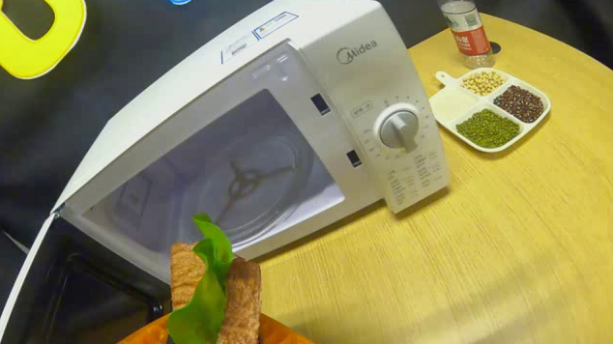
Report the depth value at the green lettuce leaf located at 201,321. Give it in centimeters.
The depth is 9.5 centimeters.
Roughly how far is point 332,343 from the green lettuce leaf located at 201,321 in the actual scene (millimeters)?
It comes to 226 millimeters.
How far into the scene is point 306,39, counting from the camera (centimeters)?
I'd estimate 20.8 centimeters.
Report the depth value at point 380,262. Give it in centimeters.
Roughly 31.8 centimeters from the viewpoint.
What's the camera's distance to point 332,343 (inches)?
10.5 inches.
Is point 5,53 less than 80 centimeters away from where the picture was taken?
Yes.
